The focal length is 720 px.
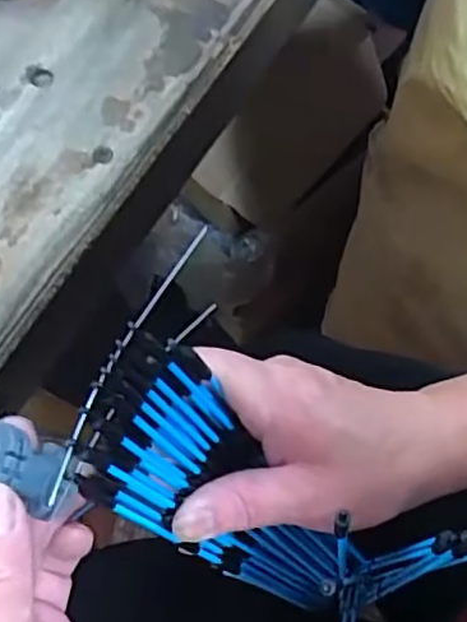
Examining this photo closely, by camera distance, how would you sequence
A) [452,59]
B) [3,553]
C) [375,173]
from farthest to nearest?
1. [375,173]
2. [452,59]
3. [3,553]

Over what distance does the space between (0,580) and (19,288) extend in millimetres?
140

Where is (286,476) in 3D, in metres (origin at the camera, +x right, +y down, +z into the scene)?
(0.019, 0.060, 0.255)

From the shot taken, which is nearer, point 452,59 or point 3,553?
point 3,553

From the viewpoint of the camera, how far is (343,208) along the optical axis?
0.911m

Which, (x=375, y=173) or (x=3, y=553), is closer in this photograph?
(x=3, y=553)

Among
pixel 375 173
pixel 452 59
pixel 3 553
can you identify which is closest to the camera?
pixel 3 553

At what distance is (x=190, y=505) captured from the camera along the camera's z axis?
0.249 m

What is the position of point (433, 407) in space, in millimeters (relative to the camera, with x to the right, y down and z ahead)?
(78, 38, 275)

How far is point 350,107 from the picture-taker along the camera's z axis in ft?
3.294

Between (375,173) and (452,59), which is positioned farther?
(375,173)

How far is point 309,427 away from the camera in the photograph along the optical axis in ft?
0.820

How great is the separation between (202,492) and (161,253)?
0.776 meters

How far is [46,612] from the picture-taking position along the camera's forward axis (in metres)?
0.229

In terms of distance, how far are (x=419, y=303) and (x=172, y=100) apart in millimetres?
368

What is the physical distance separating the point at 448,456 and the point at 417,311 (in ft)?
1.307

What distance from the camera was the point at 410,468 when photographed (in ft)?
0.854

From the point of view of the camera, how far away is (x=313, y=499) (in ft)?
0.831

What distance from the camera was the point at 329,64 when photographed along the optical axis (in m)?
0.953

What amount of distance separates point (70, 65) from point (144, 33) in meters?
0.036

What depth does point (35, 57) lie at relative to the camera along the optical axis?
361 millimetres

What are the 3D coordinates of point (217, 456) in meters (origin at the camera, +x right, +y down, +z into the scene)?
(-0.006, 0.054, 0.261)

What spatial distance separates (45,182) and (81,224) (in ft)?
0.082
